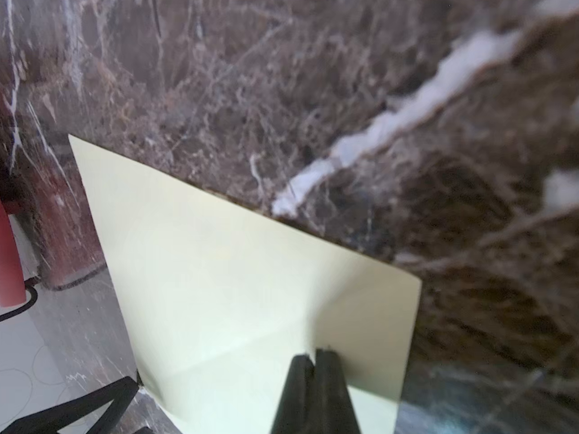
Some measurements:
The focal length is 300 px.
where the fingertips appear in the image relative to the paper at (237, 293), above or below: below
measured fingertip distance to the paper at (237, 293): 4.0 centimetres
